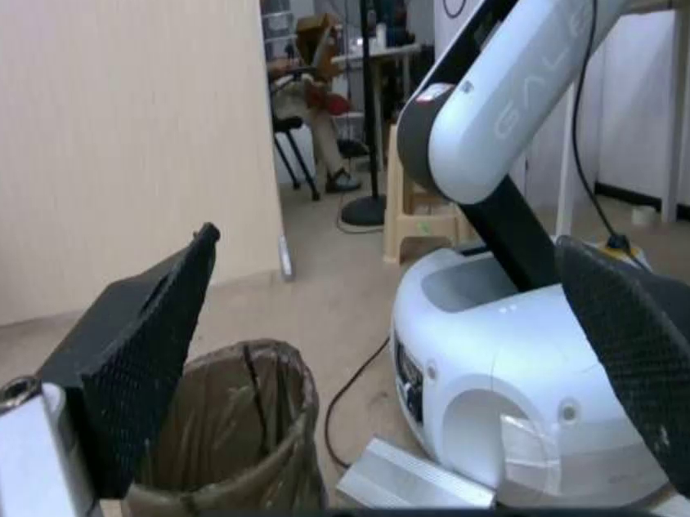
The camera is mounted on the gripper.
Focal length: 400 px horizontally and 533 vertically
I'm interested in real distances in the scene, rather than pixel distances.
(1) How far from the spot at (258, 115) is the spot at (332, 429)?
Solution: 0.99 metres.
(2) Find the distance between the spot at (67, 83) and the camera.
Solution: 1.36 metres.
(3) How much distance separates the camera from the spot at (258, 115)?
Solution: 1.51 metres.
